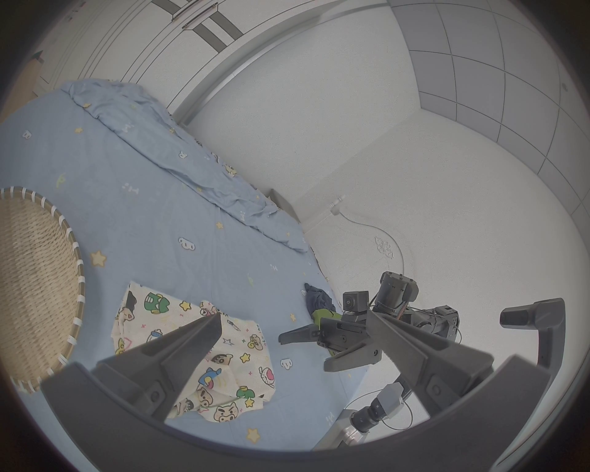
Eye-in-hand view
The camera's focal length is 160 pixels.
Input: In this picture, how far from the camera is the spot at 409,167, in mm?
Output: 1357
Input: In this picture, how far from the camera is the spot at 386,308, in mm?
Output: 220
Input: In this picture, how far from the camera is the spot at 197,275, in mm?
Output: 364
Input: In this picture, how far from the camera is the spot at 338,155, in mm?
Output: 1844
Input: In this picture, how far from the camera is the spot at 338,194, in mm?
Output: 1728
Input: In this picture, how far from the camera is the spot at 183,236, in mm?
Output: 399
